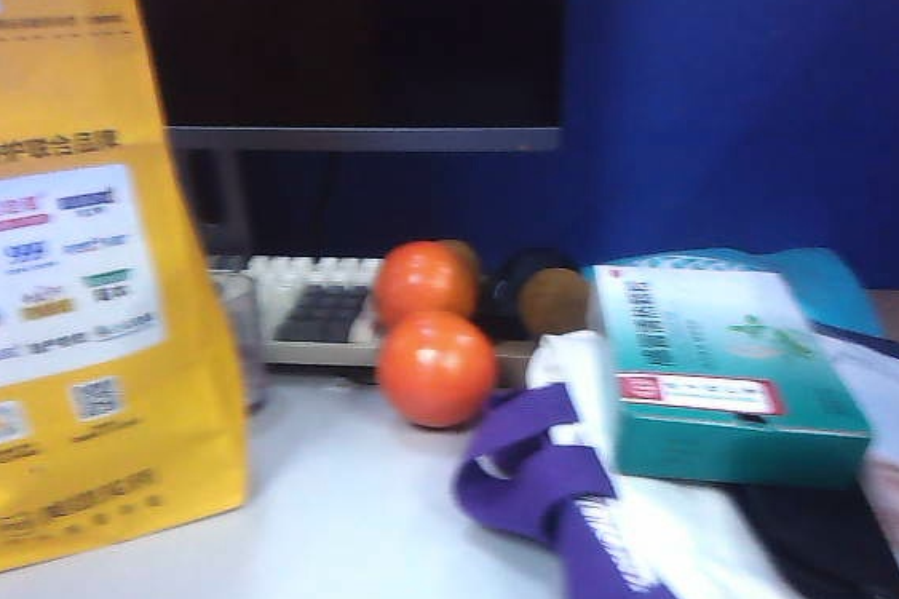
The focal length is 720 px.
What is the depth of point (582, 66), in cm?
58.4
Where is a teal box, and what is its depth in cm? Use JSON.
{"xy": [719, 372], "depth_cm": 34.2}
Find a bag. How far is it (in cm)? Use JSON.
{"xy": [75, 281], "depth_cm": 31.7}
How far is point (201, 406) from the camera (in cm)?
37.6
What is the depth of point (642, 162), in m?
0.616
